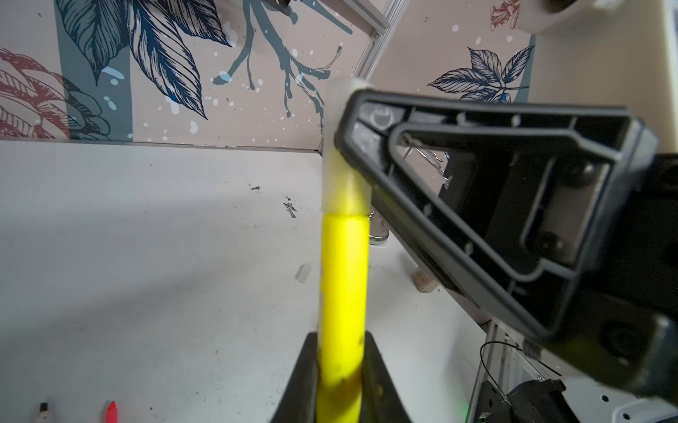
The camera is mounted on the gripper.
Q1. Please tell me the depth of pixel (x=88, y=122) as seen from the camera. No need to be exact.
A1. Its depth is about 43cm.

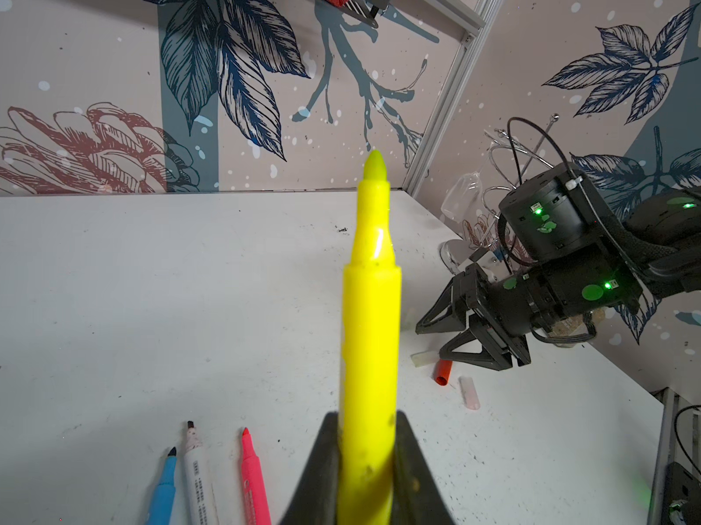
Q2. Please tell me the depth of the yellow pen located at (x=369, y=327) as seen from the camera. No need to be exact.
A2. Its depth is about 7cm.

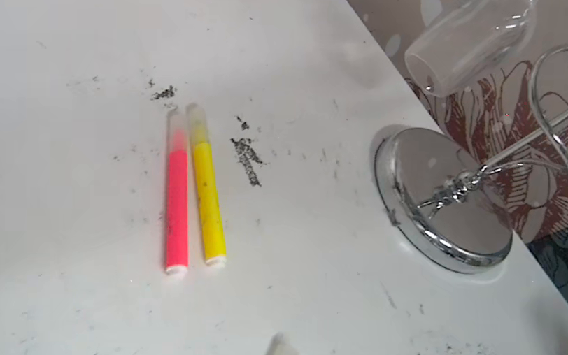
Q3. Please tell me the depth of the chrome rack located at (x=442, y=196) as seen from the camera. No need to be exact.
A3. Its depth is about 52cm.

